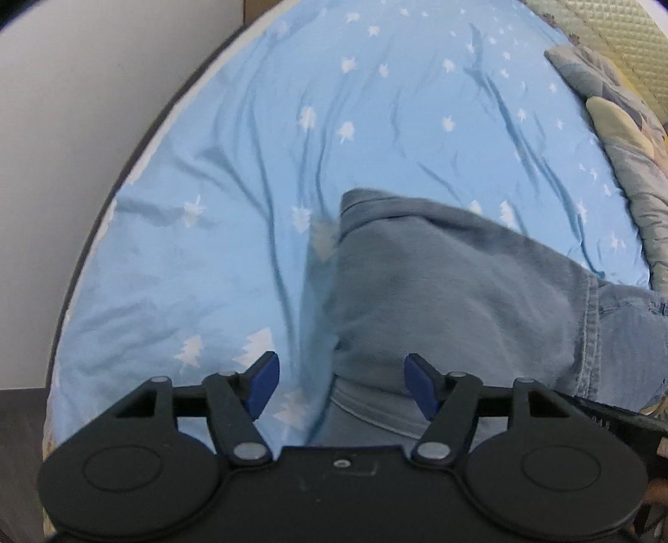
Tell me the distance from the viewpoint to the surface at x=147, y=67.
about 59.8 cm
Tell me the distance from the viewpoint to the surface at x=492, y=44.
about 48.2 cm
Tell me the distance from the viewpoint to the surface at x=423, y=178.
about 32.1 cm
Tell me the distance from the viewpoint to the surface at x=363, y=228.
about 21.5 cm
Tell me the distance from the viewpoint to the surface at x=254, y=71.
about 29.9 cm
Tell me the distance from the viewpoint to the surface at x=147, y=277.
about 22.7 cm
